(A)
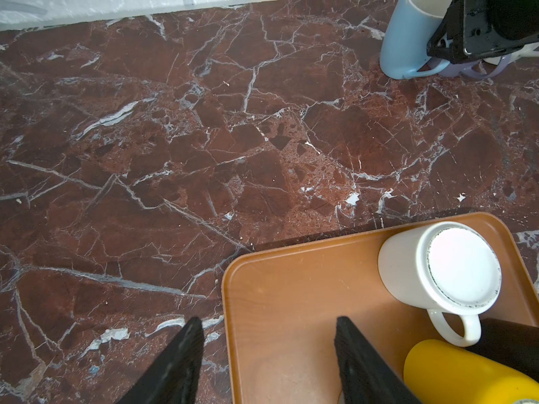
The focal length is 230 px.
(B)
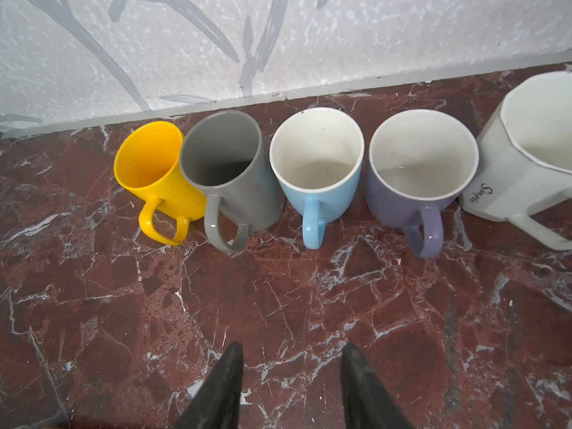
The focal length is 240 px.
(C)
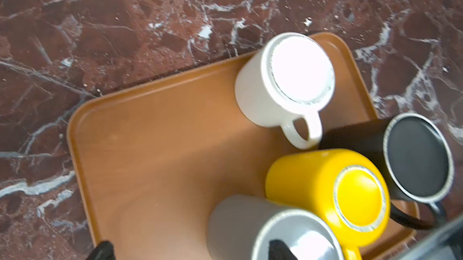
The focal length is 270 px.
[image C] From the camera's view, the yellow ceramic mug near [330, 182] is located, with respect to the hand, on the right.
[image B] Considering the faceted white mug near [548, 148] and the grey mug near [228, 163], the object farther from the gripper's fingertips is the faceted white mug.
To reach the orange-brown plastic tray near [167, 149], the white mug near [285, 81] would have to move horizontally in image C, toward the left.
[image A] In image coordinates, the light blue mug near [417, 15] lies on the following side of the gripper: right.
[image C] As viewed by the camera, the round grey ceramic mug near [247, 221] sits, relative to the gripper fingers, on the right.
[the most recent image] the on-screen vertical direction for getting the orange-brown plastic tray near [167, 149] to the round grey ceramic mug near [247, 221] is down
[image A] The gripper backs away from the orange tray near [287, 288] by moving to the left.
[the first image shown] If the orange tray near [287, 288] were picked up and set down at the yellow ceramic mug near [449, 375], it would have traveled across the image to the right.
